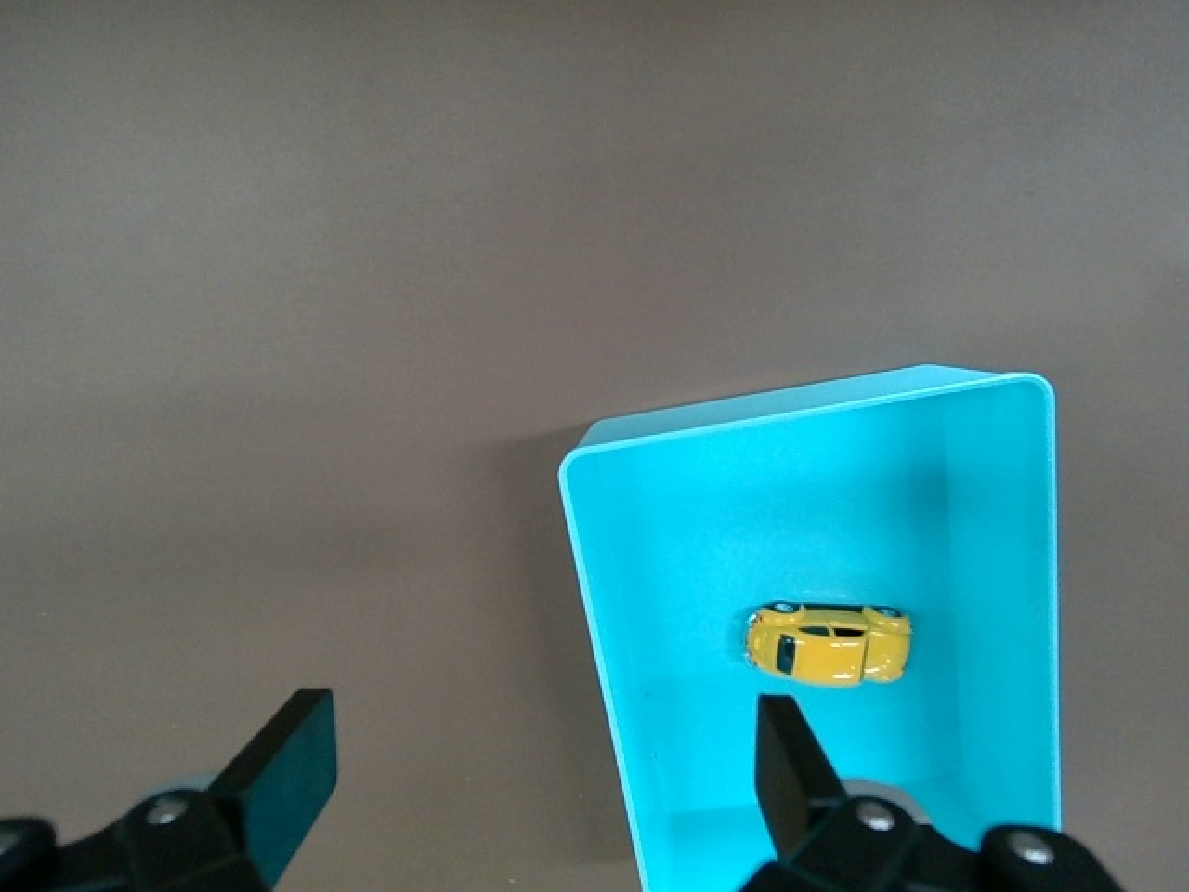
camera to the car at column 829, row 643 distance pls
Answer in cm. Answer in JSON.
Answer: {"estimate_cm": 44.9}
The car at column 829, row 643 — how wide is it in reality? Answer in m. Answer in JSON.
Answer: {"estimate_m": 0.050}
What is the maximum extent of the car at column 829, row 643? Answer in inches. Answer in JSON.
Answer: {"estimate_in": 4.1}
